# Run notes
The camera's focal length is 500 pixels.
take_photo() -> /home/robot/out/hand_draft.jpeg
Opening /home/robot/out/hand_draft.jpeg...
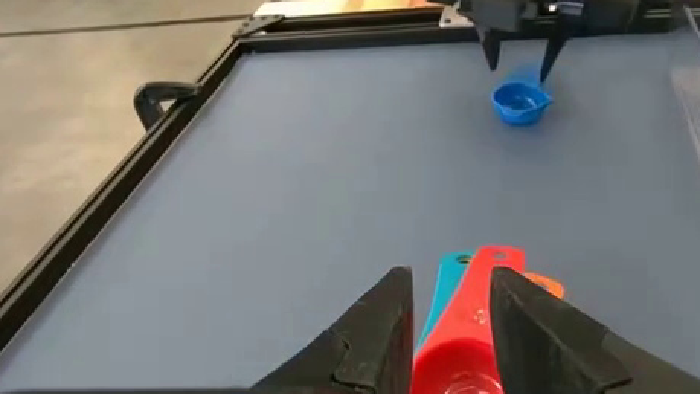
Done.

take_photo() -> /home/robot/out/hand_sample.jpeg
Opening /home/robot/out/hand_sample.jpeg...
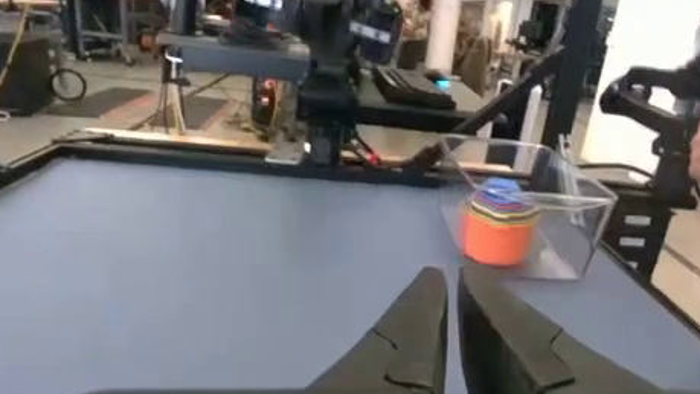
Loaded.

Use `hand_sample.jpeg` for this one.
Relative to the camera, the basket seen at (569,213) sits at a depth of 18.6 inches.
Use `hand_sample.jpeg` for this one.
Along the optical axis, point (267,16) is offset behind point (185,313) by 6.8 inches.
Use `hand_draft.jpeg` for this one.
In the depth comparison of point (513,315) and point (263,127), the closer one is point (513,315).
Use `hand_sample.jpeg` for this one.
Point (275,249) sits 21.0 inches from the camera.
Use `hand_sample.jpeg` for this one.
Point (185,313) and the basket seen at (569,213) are 14.3 inches apart.
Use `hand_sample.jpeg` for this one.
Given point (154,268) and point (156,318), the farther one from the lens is point (154,268).
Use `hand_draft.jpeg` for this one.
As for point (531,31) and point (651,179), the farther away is point (531,31).
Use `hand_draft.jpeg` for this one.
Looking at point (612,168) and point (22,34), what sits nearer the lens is point (612,168).
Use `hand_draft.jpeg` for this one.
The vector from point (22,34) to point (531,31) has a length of 176.2 inches.
